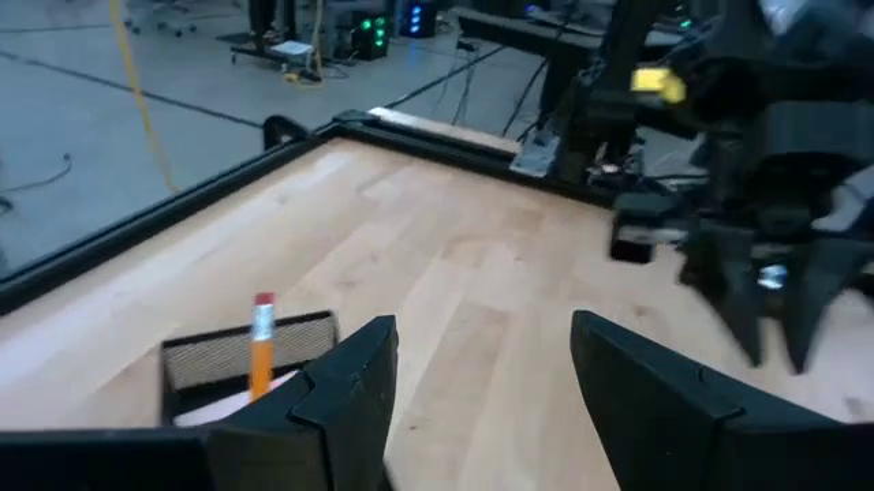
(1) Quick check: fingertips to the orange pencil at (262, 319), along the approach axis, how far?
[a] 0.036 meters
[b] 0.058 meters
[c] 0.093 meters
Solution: [b] 0.058 meters
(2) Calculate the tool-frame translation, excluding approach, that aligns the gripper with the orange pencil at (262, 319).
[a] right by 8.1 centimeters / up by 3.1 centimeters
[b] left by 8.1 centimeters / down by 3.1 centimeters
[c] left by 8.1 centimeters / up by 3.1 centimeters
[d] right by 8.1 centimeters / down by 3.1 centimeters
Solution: [b] left by 8.1 centimeters / down by 3.1 centimeters
